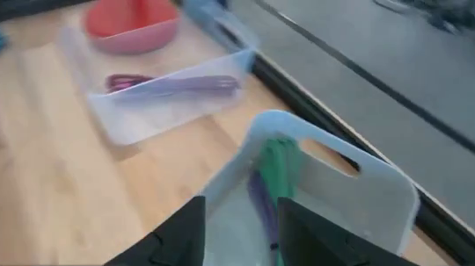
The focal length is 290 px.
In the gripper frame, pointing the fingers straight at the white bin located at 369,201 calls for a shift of 13 cm right and 7 cm down.
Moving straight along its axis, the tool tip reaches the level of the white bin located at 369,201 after 13 cm.
